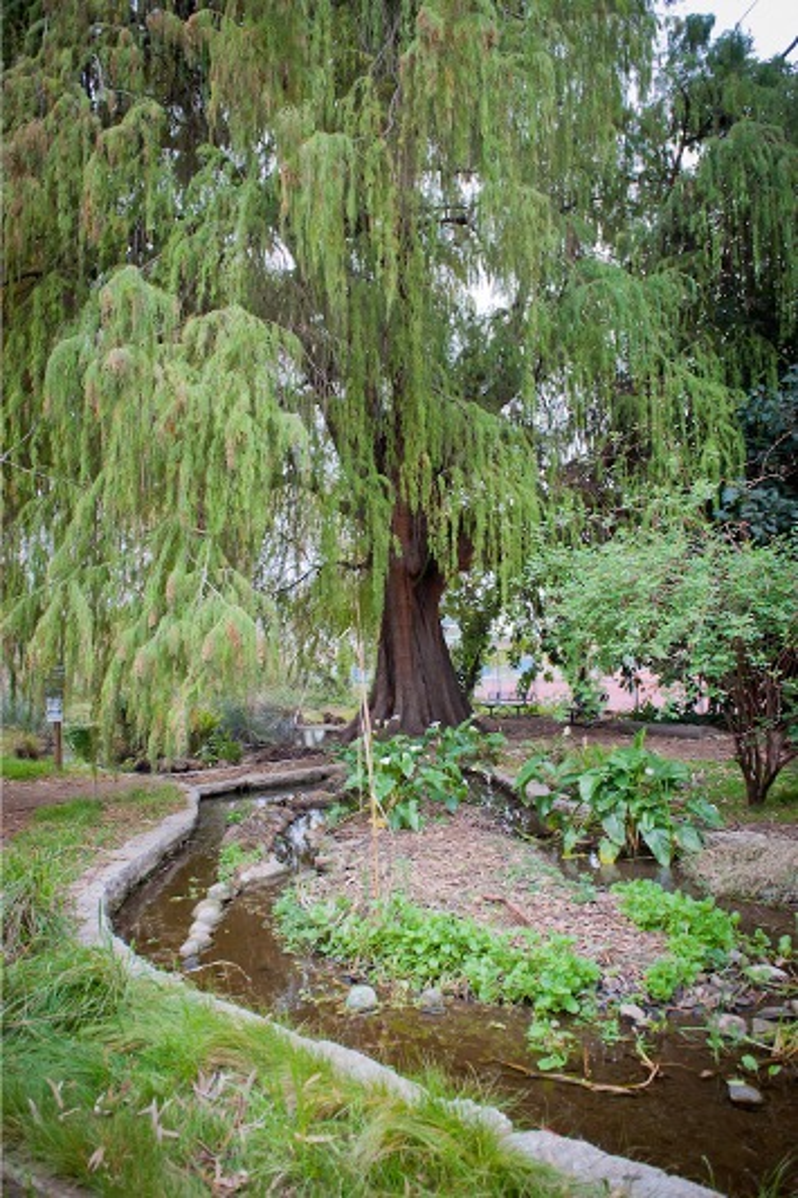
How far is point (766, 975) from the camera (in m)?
2.598
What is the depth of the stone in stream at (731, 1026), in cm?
231.1
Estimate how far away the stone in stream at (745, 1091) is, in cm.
197.9
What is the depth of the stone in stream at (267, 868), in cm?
409.6
